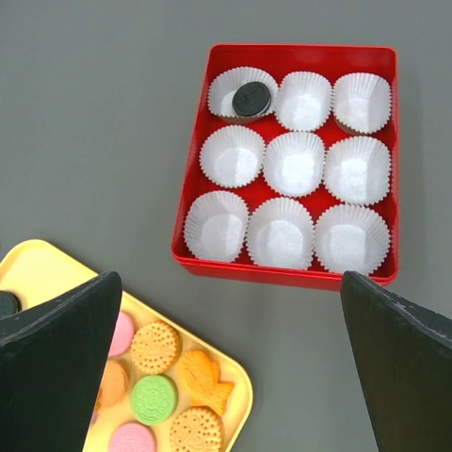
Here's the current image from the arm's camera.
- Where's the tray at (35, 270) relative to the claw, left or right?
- left
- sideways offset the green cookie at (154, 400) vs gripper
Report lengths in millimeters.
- 74 millimeters to the left
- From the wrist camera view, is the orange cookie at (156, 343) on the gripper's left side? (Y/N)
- Y
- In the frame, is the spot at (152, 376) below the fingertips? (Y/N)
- Y
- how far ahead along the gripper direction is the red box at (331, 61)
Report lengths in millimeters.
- 329 millimeters
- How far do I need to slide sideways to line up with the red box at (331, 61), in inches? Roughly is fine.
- 4 inches to the right
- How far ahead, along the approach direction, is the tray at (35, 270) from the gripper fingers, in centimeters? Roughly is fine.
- 14 centimeters
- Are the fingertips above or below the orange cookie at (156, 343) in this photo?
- above
